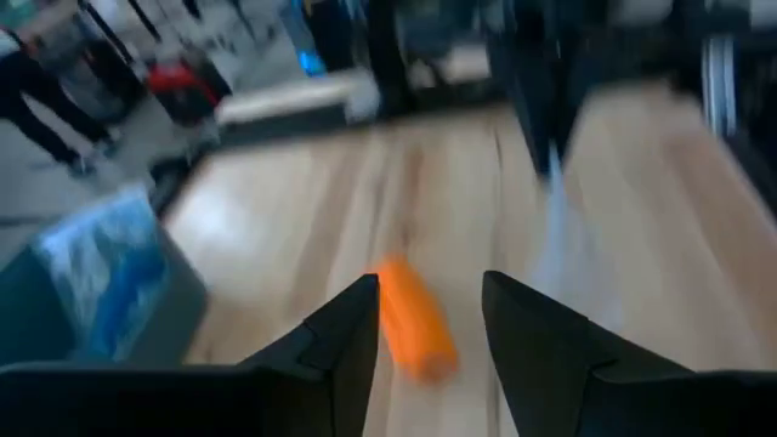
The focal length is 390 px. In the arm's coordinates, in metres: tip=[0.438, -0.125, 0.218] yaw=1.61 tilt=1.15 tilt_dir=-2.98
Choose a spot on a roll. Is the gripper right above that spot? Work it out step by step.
Roll: pixel (413, 322)
Spot straight below the gripper: below the image
Error right in the image ≈ -0.046 m
Error up in the image ≈ 0.104 m
Image right, in the arm's axes = (cos(yaw), sin(yaw)) = (cos(1.61), sin(1.61)) = (-0.039, 0.999)
Image up, in the arm's axes = (-sin(yaw), cos(yaw)) = (-0.999, -0.039)
Move = error right * image right + error up * image up = -0.046 * (-0.039, 0.999) + 0.104 * (-0.999, -0.039) = (-0.102, -0.050) m
New position = tip + move = (0.438, -0.125) + (-0.102, -0.050) = (0.336, -0.175) m
Distance to move = sqrt((-0.102)^2 + (-0.050)^2) = 0.114 m
Lined up (within 0.02 m)? 0.114 >= 0.02, so no
